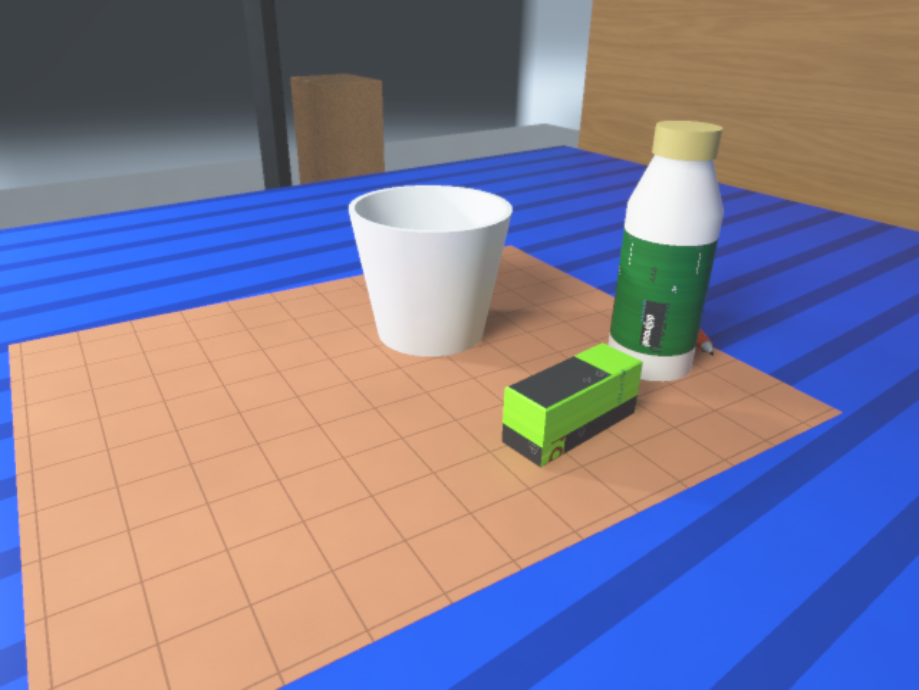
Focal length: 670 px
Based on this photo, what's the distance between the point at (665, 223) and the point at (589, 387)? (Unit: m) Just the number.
0.090
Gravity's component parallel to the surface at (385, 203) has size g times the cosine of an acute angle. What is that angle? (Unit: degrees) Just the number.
11
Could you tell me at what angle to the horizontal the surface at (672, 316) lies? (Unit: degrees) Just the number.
90
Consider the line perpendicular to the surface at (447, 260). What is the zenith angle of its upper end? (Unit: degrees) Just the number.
80
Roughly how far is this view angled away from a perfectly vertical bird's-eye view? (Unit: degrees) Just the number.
62
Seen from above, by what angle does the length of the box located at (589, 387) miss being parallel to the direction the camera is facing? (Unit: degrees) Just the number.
49
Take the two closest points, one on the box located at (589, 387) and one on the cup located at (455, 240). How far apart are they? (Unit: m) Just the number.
0.070
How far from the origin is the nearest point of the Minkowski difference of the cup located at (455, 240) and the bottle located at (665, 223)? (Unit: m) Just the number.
0.059
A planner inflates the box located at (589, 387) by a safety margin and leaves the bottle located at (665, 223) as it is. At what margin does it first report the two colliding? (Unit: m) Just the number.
0.029
